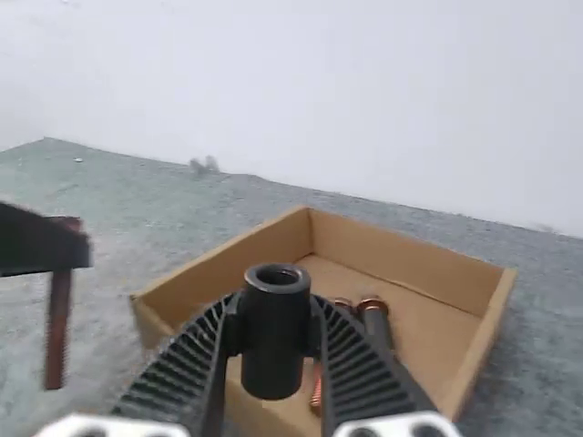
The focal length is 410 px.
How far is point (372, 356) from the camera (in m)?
0.091
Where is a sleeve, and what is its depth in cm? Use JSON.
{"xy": [274, 346], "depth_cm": 10.9}
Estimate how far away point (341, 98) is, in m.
0.394
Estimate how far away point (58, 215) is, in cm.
39.1
